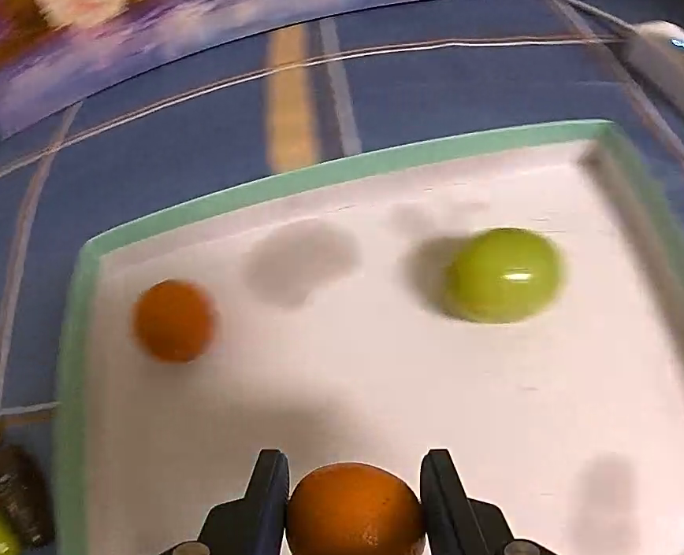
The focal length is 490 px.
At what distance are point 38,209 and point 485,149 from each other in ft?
1.005

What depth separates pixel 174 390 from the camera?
0.702 ft

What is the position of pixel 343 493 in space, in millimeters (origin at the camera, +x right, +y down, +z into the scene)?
(0, 47, 98)

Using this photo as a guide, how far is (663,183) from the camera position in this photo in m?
0.223

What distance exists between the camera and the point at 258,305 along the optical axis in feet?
0.751

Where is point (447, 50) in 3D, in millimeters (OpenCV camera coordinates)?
(73, -162, 309)

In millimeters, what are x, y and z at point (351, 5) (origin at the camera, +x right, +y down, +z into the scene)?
(7, -226, 356)

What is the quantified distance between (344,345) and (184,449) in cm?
8.6

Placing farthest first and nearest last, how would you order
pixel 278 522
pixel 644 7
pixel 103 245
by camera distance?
pixel 644 7 → pixel 103 245 → pixel 278 522

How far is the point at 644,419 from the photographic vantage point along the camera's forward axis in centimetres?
16.8

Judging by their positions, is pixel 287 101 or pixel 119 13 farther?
pixel 119 13

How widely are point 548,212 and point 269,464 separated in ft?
0.620

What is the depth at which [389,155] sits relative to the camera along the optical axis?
0.230m

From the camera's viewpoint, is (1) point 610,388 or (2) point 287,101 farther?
(2) point 287,101

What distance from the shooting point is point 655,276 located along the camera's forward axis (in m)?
0.197

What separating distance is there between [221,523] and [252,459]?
0.114m

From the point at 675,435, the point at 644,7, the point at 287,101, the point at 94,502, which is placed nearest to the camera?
the point at 675,435

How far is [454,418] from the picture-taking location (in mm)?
185

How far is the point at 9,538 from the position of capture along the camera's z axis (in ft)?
0.560

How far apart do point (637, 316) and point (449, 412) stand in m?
0.099

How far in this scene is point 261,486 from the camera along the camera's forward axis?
9.4 cm

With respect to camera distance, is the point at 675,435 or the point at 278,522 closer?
the point at 278,522

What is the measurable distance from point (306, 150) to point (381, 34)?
138mm
